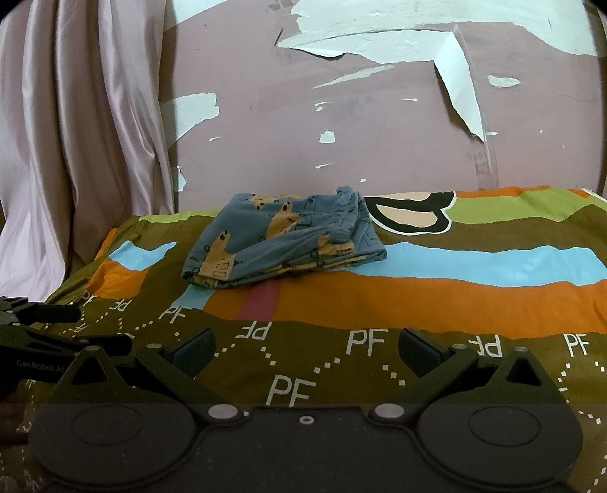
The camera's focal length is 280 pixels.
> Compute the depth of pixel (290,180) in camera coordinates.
It's about 51.0 centimeters away.
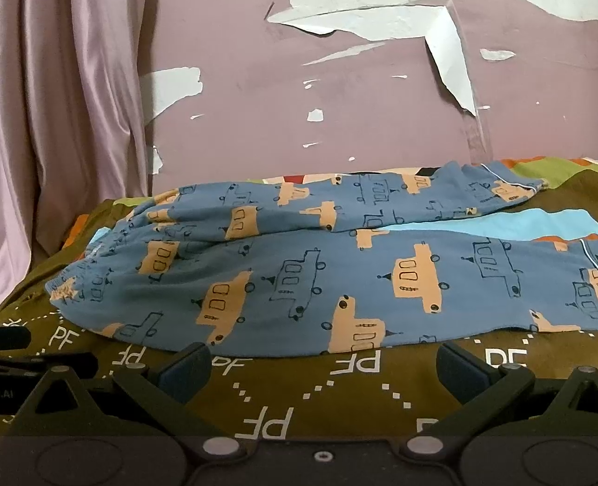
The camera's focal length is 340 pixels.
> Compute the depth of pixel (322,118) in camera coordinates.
It's about 56.7 centimeters away.
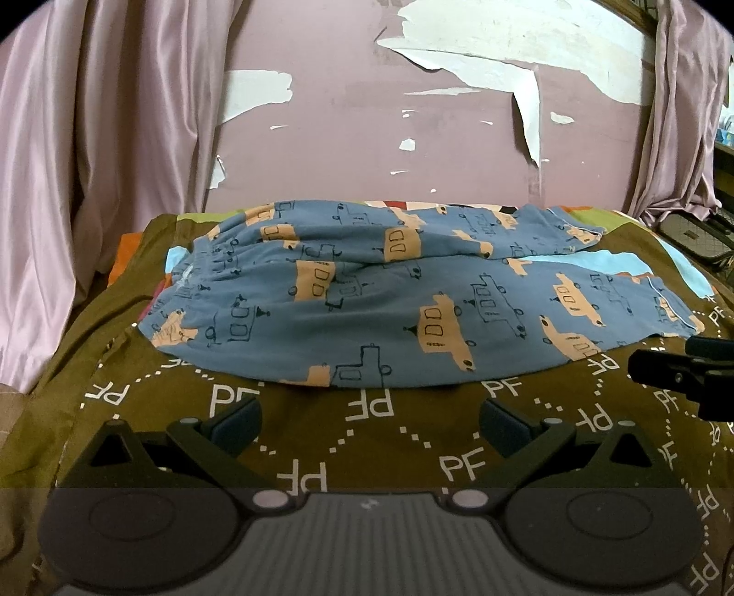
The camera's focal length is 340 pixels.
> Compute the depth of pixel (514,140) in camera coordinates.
It's about 54.3 centimeters away.
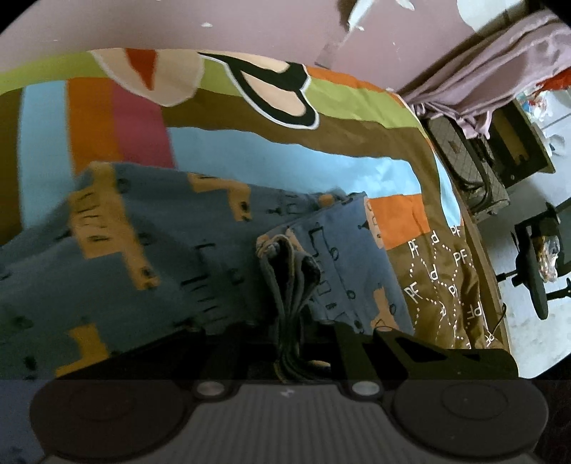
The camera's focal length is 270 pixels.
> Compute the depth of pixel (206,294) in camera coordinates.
It's about 15.8 centimeters away.
